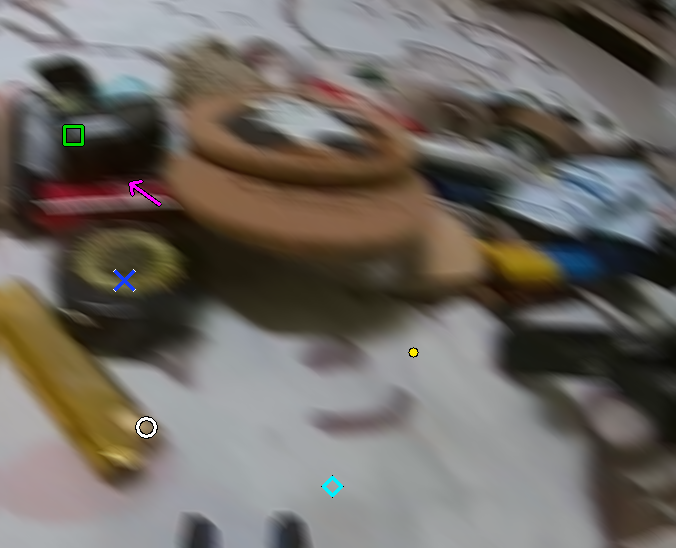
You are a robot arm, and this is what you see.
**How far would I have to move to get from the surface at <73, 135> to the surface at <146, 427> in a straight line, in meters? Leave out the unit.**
0.125

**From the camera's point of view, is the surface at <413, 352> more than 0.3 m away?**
no

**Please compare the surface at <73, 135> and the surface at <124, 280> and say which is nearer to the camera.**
surface at <124, 280>

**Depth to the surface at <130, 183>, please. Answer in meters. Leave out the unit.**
0.183

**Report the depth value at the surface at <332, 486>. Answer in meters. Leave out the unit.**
0.134

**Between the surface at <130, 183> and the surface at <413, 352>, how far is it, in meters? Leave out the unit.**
0.119

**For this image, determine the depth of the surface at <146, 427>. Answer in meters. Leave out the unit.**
0.129

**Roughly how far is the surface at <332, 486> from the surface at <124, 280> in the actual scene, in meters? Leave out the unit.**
0.087

